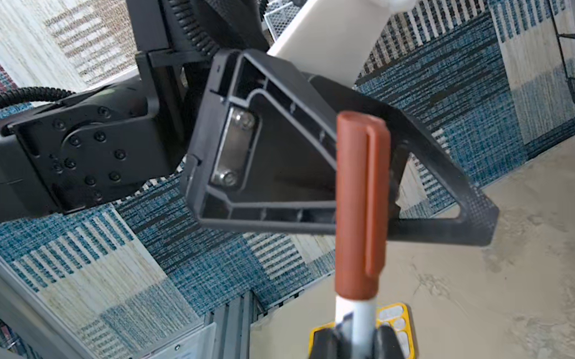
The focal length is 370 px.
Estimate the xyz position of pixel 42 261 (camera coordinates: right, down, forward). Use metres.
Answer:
(-0.371, 0.113, 0.683)

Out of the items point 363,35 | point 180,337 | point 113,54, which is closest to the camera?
point 363,35

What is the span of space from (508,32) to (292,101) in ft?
1.98

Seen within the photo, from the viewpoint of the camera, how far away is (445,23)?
553mm

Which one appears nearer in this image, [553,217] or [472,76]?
[553,217]

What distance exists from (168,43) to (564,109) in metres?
0.72

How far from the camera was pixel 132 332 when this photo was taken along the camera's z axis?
748 mm

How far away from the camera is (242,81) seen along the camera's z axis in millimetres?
143

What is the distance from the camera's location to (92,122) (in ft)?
0.72

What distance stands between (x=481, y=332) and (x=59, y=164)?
1.416 feet

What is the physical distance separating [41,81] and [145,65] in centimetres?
43.8

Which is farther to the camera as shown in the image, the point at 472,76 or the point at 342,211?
the point at 472,76

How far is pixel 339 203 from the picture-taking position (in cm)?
8.4

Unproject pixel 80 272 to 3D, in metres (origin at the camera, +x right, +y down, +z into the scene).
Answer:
(-0.322, 0.135, 0.696)

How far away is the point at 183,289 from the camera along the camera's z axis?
2.375 feet

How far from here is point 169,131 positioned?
226 mm

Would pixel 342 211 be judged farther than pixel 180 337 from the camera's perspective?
No

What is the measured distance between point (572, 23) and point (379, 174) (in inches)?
28.02

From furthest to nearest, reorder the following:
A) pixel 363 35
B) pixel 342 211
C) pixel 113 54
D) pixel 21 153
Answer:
1. pixel 113 54
2. pixel 21 153
3. pixel 363 35
4. pixel 342 211

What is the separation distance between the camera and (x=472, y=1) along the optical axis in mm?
541

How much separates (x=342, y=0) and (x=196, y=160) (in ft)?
0.29

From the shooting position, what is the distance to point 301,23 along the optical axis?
161 millimetres

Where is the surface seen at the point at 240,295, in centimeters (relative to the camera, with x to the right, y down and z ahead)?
(-7.7, 19.3, 73.4)
